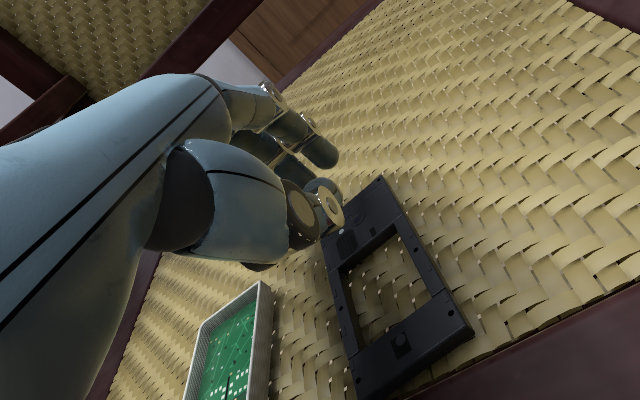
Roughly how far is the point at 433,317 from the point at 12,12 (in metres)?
0.579

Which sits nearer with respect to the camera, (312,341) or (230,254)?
(230,254)

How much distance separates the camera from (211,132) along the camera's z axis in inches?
5.02

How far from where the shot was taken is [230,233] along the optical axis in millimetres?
115

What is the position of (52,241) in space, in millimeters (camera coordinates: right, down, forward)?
(-37, 6, 65)

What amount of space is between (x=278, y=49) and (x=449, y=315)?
2.233 m

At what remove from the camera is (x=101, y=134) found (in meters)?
0.091

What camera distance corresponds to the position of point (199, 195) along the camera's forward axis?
10.6 centimetres

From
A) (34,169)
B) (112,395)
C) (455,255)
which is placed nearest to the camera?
(34,169)

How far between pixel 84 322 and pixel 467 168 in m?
0.184

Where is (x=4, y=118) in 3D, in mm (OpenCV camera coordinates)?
(-1124, -290, 1665)

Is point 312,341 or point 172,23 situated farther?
point 172,23

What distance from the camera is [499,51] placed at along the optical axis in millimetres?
262

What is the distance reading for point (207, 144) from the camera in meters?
0.114

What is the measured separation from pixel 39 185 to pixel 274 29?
227.6 cm

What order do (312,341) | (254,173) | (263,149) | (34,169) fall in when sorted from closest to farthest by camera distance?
(34,169), (254,173), (312,341), (263,149)

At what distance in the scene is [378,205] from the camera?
0.236m

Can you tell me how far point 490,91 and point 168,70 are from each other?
1.360ft

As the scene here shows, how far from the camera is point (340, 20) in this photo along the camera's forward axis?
2.220 m

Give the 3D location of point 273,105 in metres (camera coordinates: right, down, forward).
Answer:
(-0.020, -0.040, 0.199)

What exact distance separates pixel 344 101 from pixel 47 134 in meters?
0.312

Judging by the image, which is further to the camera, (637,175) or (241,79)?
(241,79)

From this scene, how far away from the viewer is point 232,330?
0.861 ft
